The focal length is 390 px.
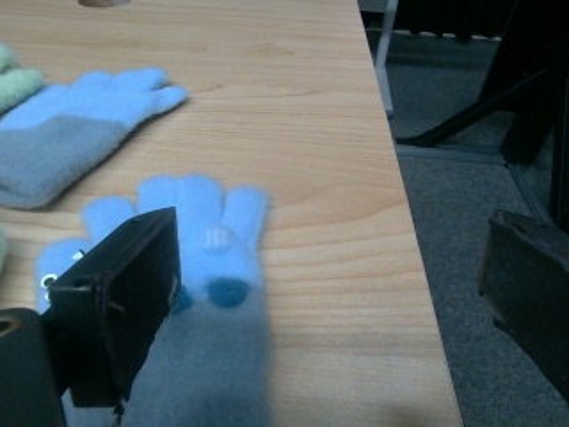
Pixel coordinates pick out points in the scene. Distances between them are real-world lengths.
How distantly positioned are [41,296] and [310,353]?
0.089 meters

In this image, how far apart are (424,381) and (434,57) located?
6.284ft

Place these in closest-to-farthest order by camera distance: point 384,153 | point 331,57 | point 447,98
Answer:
point 384,153 → point 331,57 → point 447,98

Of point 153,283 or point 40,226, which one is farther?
point 40,226

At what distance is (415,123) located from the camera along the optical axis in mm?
1320

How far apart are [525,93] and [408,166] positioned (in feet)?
1.215

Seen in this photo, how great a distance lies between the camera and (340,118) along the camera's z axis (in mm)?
234

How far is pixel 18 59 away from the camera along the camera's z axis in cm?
27.8

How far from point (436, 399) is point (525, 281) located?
6.1cm

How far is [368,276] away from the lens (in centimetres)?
15.0

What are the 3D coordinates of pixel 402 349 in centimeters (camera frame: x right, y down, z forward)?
(4.0, 4.6, 12.9)

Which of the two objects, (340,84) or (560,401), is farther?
(560,401)

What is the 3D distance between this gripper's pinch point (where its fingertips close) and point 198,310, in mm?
46

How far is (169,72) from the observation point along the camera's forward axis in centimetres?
27.1

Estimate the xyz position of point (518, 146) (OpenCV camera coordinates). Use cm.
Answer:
(70.7, -20.2, 115.0)

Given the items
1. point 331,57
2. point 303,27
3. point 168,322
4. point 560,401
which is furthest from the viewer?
point 560,401

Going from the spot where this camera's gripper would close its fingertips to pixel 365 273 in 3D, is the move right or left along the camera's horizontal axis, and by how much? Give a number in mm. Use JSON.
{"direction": "right", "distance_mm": 21}

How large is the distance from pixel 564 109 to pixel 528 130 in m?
0.124

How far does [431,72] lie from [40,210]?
5.725ft

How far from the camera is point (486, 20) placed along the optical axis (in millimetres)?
1865

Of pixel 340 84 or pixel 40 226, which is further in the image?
pixel 340 84

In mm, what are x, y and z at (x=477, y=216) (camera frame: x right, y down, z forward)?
(519, 7, 1028)

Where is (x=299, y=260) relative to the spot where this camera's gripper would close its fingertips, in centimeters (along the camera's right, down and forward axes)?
(-0.5, 1.2, 4.3)

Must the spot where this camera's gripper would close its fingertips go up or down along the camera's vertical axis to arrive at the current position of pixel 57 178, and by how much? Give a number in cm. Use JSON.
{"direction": "up", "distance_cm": 2.1}

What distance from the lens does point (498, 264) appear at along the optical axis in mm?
83

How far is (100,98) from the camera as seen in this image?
21.8 centimetres

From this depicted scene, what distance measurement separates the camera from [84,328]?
0.204ft
